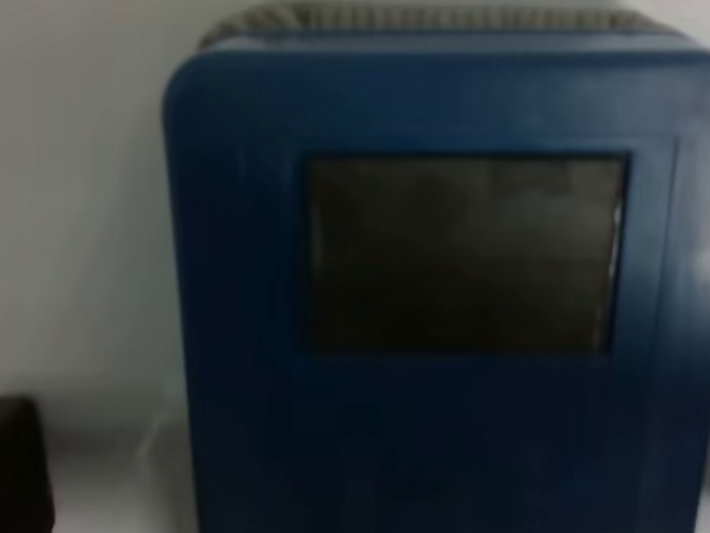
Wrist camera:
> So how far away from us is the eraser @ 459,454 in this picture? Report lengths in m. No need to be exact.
0.09
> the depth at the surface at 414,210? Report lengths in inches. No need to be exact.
3
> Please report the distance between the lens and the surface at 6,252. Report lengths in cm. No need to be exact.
11
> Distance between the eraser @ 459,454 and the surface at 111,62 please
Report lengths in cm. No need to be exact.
6
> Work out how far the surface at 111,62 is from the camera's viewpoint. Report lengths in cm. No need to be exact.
11
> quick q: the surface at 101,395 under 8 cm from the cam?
no
